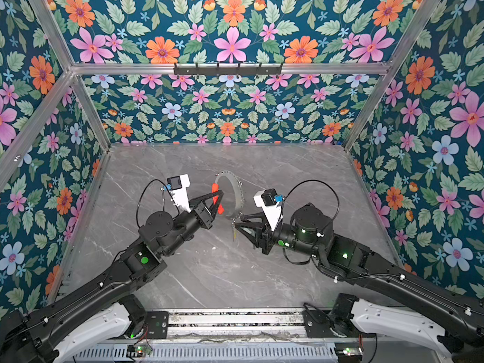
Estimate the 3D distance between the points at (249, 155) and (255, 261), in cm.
50.3
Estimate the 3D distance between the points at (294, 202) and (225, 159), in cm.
36.0
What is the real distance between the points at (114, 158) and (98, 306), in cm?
79.1
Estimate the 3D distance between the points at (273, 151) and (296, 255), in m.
0.506
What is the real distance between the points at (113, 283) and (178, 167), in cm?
70.1
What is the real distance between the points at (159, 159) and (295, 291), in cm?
76.5
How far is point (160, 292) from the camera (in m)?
0.820
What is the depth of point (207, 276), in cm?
85.2
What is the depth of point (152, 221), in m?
0.520
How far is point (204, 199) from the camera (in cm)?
62.1
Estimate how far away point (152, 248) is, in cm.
52.1
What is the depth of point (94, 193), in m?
1.082
